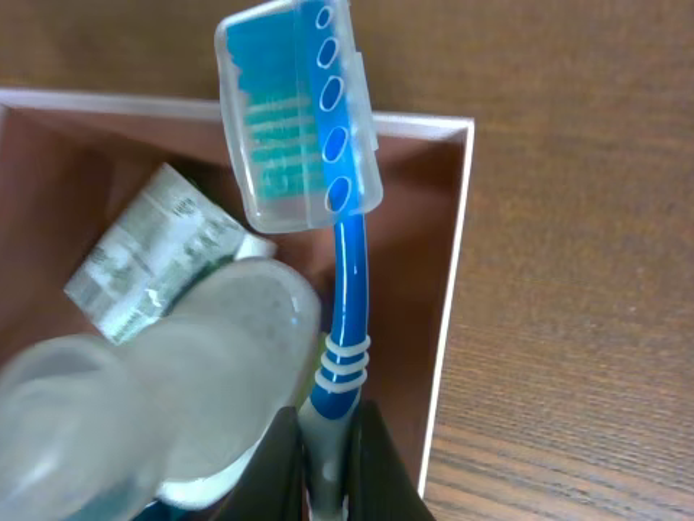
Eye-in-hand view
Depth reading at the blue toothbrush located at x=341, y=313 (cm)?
8.5 cm

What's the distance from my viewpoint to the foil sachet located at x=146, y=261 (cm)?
22.0 cm

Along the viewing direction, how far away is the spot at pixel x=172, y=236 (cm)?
21.9 cm

